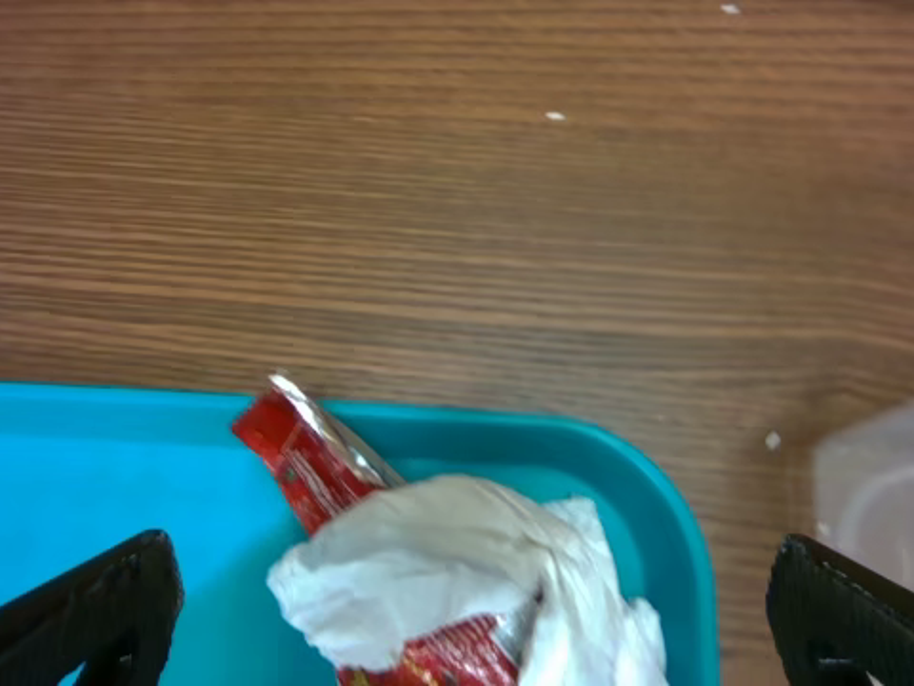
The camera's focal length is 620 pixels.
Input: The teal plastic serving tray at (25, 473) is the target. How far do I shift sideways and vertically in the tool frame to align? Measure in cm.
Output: It's 14.0 cm to the left and 4.6 cm down.
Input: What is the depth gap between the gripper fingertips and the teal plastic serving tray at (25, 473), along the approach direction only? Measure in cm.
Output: Around 8.4 cm forward.
